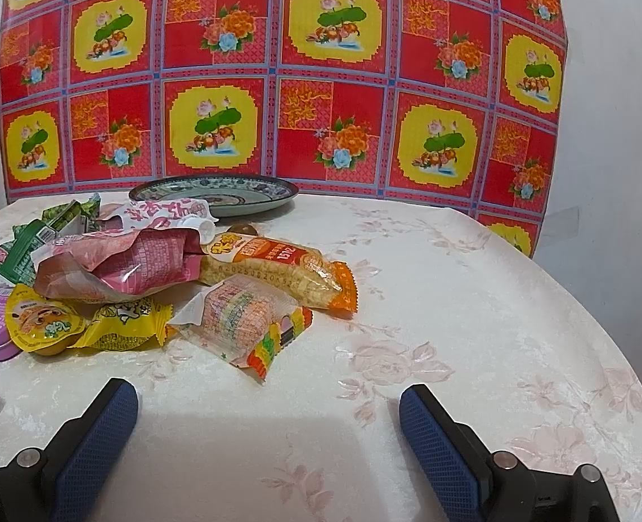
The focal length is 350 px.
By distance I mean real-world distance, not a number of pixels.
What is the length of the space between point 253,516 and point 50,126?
53.6 cm

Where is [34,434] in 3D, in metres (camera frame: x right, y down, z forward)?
(-0.098, 0.059, 0.077)

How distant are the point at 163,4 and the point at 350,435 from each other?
0.486 meters

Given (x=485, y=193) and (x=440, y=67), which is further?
(x=485, y=193)

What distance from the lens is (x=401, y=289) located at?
0.204 m

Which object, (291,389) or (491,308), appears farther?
(491,308)

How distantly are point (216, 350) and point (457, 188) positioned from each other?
0.421 meters

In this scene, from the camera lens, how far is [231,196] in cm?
36.5

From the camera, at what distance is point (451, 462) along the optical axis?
73 millimetres

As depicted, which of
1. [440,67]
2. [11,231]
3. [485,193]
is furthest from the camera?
[485,193]

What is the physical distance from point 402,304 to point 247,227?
4.97 inches

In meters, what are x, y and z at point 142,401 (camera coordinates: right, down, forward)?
(-0.063, 0.050, 0.104)

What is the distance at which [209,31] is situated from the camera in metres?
0.343

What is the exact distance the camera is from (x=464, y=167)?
441mm

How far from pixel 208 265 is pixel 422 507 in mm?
153

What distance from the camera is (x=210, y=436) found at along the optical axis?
0.319 feet

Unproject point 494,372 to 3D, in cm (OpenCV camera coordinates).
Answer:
(8.1, 4.8, 13.9)

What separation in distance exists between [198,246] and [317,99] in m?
0.321

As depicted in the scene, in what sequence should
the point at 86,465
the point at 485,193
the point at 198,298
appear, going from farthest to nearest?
1. the point at 485,193
2. the point at 198,298
3. the point at 86,465

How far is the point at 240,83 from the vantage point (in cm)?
37.8

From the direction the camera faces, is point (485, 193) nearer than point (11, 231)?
No

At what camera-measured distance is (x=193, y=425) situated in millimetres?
100

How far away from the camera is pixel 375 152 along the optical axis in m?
0.428
